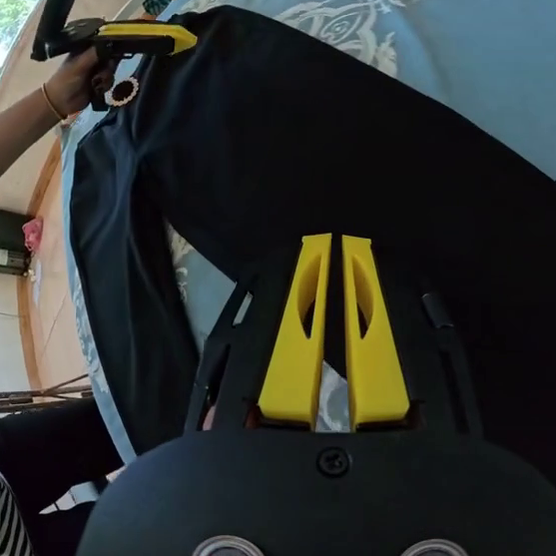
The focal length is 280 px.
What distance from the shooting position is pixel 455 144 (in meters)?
0.177

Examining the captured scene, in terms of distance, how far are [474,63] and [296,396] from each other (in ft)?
0.930

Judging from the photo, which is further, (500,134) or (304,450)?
(500,134)

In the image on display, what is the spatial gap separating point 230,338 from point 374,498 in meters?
0.055

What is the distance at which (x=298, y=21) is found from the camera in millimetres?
282

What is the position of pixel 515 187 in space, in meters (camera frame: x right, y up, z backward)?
(0.173, 0.064, -0.150)

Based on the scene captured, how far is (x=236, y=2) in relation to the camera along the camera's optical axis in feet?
1.160

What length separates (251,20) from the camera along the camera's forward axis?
31.7 centimetres

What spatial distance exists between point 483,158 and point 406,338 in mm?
186

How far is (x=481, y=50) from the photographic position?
0.497 feet

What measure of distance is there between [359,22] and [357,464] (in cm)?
38.3

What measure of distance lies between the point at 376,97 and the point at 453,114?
0.074 meters

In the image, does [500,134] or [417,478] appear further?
[500,134]

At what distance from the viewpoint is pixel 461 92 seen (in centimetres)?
16.8

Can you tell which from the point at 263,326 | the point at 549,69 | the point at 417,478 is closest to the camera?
the point at 417,478

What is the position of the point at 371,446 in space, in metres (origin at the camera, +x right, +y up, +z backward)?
(0.017, -0.034, -0.049)

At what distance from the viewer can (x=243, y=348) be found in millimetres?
78

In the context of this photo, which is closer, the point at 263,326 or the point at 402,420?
the point at 402,420

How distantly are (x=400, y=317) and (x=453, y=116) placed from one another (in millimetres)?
204

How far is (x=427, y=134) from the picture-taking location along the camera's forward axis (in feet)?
0.622

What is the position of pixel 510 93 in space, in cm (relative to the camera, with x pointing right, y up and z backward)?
(18.4, 14.9, -14.3)

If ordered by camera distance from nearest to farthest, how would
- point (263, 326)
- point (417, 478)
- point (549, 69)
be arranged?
1. point (417, 478)
2. point (263, 326)
3. point (549, 69)

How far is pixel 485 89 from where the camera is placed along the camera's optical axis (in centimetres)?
15.5
